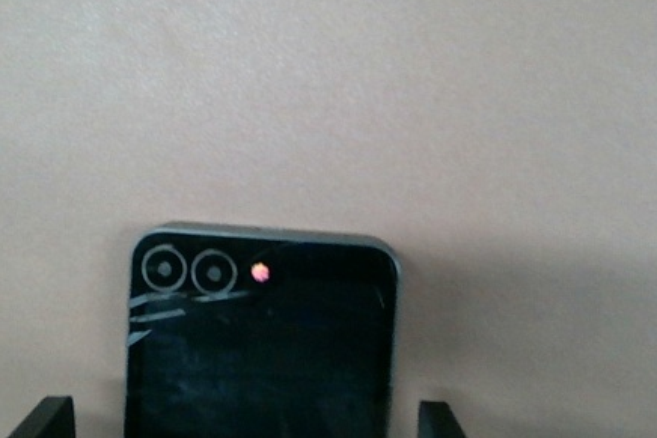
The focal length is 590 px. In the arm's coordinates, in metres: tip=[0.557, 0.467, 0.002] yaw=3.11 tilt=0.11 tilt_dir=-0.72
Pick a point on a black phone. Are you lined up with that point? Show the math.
Black phone: pixel (255, 381)
Going straight down, the gripper lands at: (251, 414)
Offset right in the picture ~ 0.002 m
Offset up in the picture ~ 0.011 m
Picture right, in the arm's axes = (cos(yaw), sin(yaw)) = (cos(3.11), sin(3.11)) = (-1.000, 0.032)
Picture up, in the arm's axes = (-sin(yaw), cos(yaw)) = (-0.032, -1.000)
Move = offset right * picture right + offset up * picture up = 0.002 * (-1.000, 0.032) + 0.011 * (-0.032, -1.000) = (-0.002, -0.011) m
Goal = tip + move = (0.557, 0.467) + (-0.002, -0.011) = (0.555, 0.456) m
Length of the move = sqrt((-0.002)**2 + (-0.011)**2) = 0.011 m
Lined up (within 0.02 m)? 0.011 < 0.02, so yes
